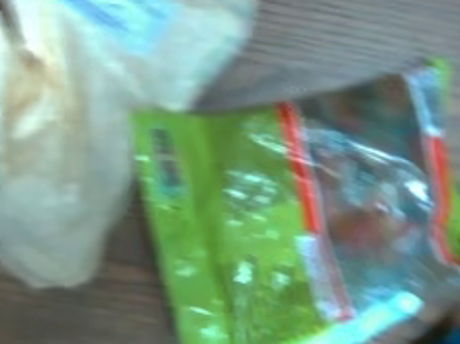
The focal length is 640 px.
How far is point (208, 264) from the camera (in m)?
0.327
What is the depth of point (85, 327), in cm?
37.2
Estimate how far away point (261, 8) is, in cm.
35.3
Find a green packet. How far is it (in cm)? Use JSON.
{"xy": [312, 217], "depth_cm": 33.3}
